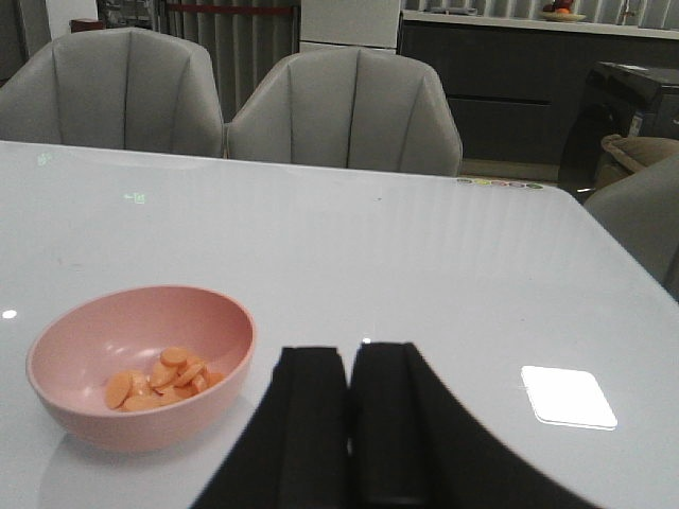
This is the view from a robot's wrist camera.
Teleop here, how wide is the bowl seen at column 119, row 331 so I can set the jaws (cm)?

Looks like 13.3 cm.

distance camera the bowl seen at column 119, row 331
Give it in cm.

The bowl seen at column 119, row 331 sits about 38.2 cm away.

